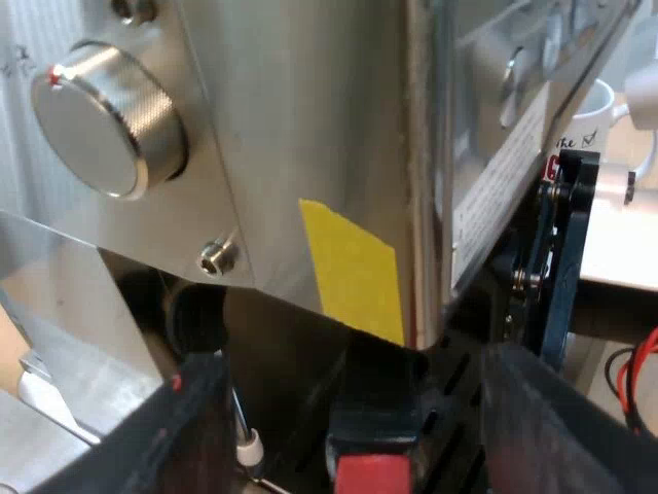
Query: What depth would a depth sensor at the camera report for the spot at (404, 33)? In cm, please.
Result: 10.8 centimetres
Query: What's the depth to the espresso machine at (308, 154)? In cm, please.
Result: 13.8 centimetres
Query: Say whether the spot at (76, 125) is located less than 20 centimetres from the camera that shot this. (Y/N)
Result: Y
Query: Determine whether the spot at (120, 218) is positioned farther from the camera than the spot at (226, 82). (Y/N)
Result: Y
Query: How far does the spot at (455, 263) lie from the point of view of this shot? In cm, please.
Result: 15.3 centimetres
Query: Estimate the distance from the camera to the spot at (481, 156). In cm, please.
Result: 15.1 centimetres
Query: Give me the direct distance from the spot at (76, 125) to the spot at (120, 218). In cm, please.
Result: 4.5 centimetres
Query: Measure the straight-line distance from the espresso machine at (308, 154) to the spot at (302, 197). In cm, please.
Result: 1.2 centimetres
